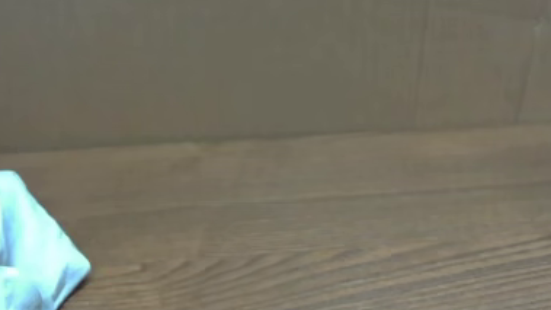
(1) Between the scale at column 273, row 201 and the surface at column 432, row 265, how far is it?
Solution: The camera can't see the scale from here.
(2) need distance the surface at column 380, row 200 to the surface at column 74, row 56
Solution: 391 mm
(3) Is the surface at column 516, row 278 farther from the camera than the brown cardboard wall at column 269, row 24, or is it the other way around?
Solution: the brown cardboard wall at column 269, row 24
